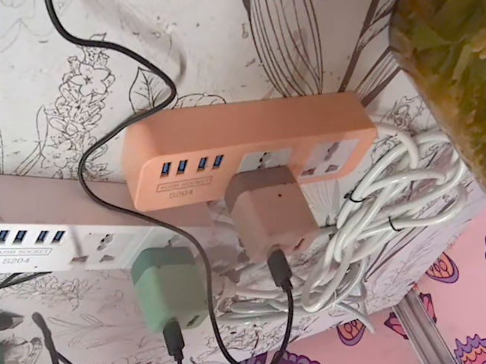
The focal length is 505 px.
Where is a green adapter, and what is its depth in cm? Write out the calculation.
Pixel: (168, 287)
Edge pixels: (136, 296), (205, 289)
Apparent size = √((205 - 136)² + (296 - 289)²) = 69 px
True size ≈ 4.5 cm
Distance = focal length × true size / apparent size = 505 × 4.5 / 69 = 32.9 cm
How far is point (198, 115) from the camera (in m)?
0.291
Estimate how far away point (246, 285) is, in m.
0.503
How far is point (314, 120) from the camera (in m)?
0.312
